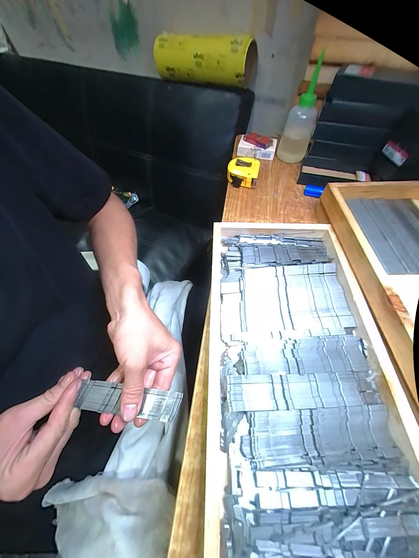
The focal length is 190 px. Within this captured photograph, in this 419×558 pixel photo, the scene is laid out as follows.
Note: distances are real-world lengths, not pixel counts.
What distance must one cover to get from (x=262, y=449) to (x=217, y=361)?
8.8 centimetres

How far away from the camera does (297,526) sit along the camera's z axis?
0.150 m

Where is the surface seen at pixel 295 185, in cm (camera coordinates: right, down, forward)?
(19.0, -20.9, 41.4)

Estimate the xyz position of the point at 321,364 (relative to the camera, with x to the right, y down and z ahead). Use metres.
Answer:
(0.126, 0.097, 0.211)

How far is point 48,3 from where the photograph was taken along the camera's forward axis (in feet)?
2.497

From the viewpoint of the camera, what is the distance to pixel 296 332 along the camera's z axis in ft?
0.755

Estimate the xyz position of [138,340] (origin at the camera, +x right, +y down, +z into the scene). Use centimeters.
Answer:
(-8.1, 7.0, 21.3)

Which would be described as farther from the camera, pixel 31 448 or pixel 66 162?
pixel 66 162

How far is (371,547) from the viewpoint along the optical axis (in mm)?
144

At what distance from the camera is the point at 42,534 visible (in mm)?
338

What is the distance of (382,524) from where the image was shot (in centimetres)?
15.0

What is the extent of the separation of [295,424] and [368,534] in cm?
7.9

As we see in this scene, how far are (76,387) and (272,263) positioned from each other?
301 mm

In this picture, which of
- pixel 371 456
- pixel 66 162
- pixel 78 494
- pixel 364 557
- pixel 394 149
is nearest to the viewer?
pixel 364 557

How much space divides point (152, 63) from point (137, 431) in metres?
1.135

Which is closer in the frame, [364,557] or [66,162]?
[364,557]

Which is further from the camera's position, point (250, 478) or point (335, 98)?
point (335, 98)

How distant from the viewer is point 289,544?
0.476ft

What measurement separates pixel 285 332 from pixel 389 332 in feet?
0.352

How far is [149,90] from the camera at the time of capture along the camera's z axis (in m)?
0.704

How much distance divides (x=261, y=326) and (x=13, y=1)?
1707 mm

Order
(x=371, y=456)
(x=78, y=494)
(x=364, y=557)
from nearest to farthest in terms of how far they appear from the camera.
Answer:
(x=364, y=557) < (x=371, y=456) < (x=78, y=494)

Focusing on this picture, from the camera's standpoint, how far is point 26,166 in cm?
19.6
